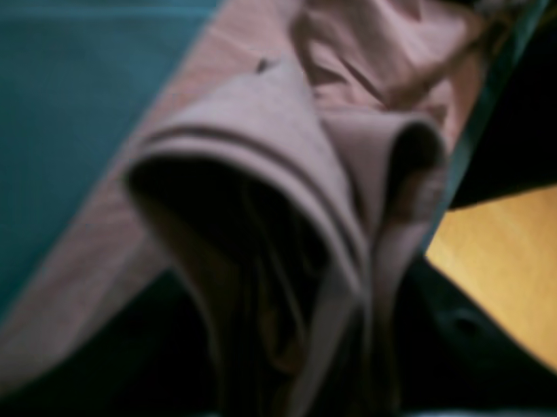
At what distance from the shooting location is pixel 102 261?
16.8 centimetres

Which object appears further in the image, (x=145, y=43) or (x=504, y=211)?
(x=504, y=211)

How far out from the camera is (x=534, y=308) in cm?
117.8

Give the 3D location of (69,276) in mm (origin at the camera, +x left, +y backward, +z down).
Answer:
(87, -163, 29)

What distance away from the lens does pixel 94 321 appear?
163 mm

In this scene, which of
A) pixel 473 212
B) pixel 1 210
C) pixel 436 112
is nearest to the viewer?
pixel 1 210

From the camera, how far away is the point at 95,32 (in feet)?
0.606

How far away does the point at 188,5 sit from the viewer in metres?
0.200

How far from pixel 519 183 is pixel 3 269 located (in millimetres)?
914

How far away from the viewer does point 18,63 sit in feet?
0.571

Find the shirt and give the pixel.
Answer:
[303,186]

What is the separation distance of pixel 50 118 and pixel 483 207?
4.186 ft

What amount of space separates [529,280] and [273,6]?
1.358m

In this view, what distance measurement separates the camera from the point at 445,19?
0.218 metres

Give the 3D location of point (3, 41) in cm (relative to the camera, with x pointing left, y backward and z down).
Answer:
(12.1, -17.4, -7.4)

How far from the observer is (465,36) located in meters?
0.222

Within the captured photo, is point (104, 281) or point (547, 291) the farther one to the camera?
point (547, 291)

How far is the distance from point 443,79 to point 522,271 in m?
1.250
